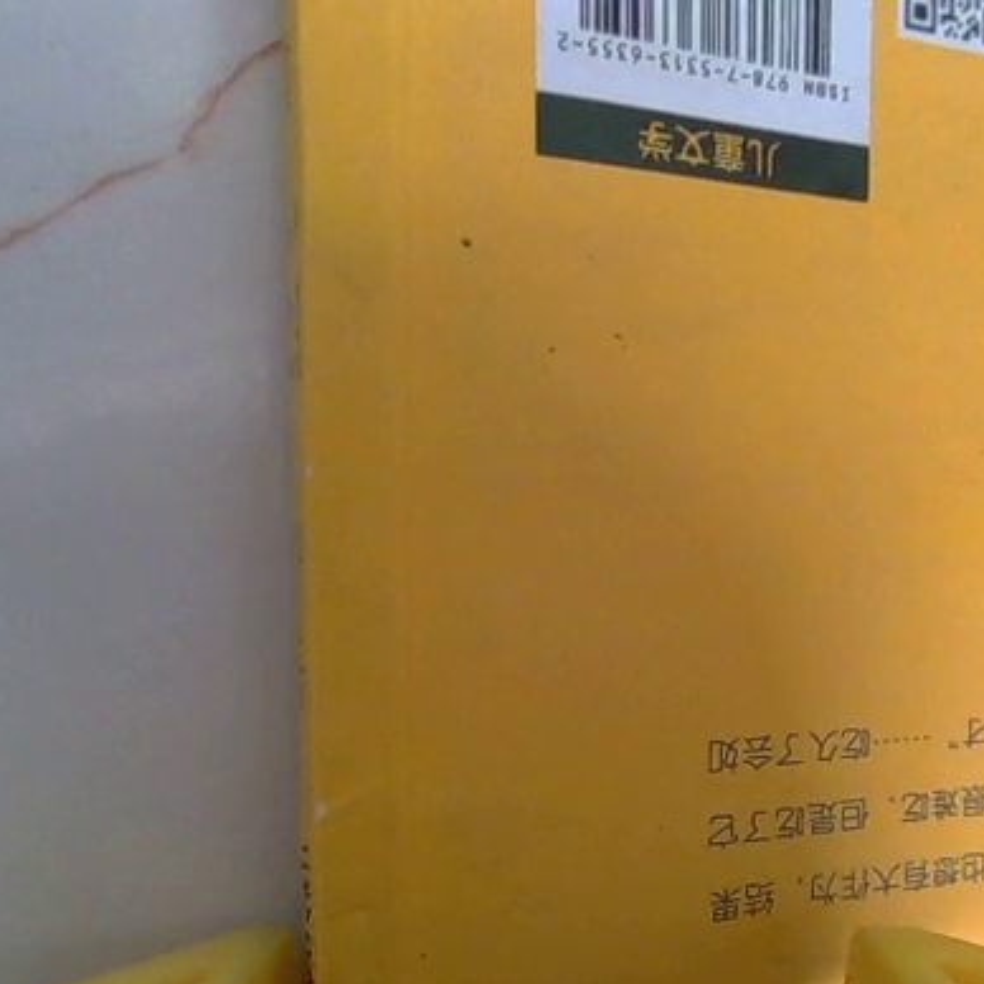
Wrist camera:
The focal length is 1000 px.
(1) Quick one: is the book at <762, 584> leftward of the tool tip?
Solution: no
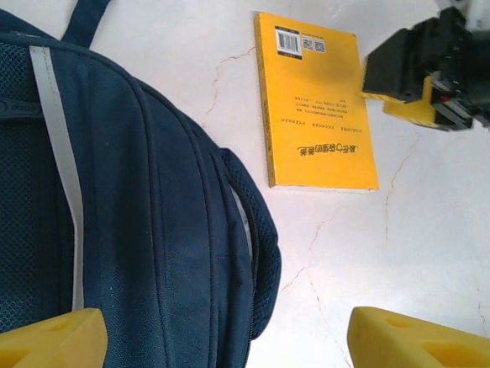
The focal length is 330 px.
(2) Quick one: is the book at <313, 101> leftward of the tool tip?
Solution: no
